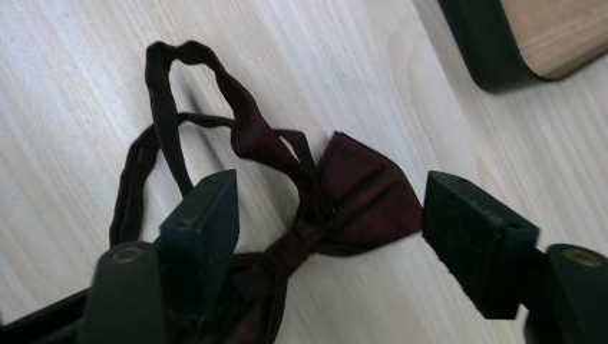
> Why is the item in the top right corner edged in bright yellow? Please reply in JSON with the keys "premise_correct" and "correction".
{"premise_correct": false, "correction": "The edge of the item in the top right corner is dark green, not bright yellow."}
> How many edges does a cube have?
Twelve edges
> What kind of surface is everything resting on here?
A pale wood-grain surface
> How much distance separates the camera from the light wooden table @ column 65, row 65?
Estimated at 5.1 in.
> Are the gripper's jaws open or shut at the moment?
The gripper is open, with a wide gap between its jaws.
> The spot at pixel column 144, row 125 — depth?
It's roughly 5.3 in from the lens.
